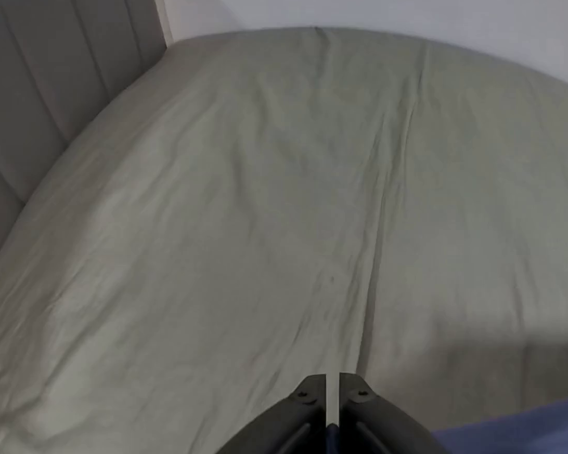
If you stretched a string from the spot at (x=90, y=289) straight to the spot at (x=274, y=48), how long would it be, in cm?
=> about 59.6 centimeters
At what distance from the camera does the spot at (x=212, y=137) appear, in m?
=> about 0.397 meters
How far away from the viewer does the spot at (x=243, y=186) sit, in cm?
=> about 33.2 centimeters
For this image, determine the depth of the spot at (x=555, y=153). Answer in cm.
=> about 34.1 centimeters
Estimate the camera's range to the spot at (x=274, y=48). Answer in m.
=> about 0.600 meters
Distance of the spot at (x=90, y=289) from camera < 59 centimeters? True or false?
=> true
